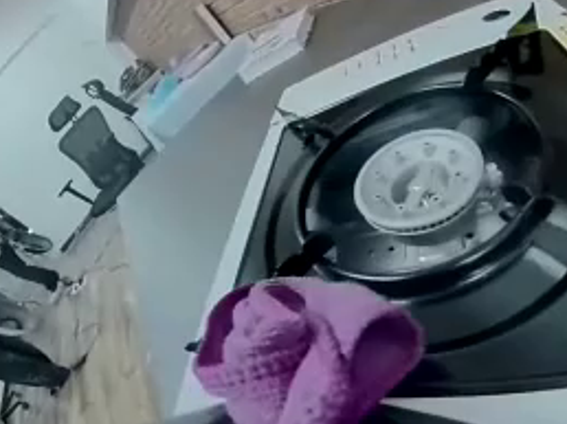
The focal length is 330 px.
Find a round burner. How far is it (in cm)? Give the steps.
Pixel: (420, 179)
Opposite edges: (363, 214), (478, 148)
Span in the image = sqrt((478 - 363)^2 + (214 - 148)^2) = 133 px
True span ≈ 6.7 cm
Depth = focal length * true span / span in the image = 330 * 6.7 / 133 = 16.6 cm
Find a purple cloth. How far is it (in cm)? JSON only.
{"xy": [297, 359], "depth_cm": 8.6}
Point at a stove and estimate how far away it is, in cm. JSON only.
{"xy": [484, 168], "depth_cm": 14.1}
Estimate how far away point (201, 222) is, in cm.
45.9
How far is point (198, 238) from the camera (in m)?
0.438
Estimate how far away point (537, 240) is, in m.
0.108
